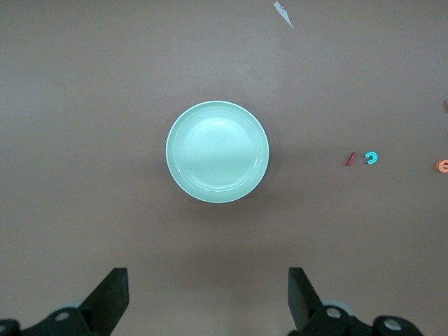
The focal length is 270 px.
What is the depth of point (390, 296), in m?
0.599
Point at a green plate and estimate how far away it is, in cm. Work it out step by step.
Pixel: (217, 143)
Edge pixels: (166, 151), (268, 151)
Apparent size = 268 - 166 = 102 px
True size ≈ 19.7 cm
Depth = focal length · true size / apparent size = 270 · 19.7 / 102 = 52.1 cm
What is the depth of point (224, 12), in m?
0.490
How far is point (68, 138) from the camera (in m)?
0.548
